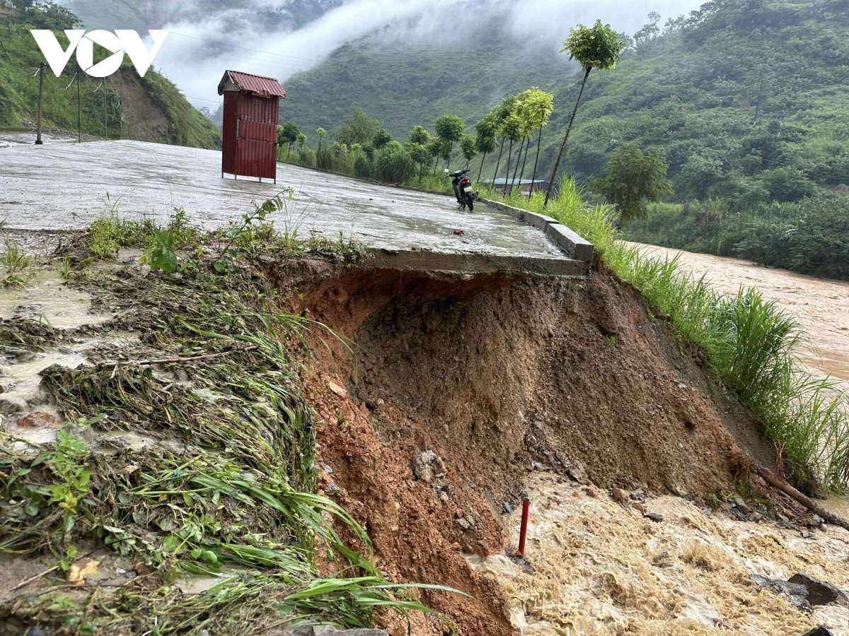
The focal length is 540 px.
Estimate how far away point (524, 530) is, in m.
3.787
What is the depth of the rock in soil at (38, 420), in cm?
131.2
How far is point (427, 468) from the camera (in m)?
3.619
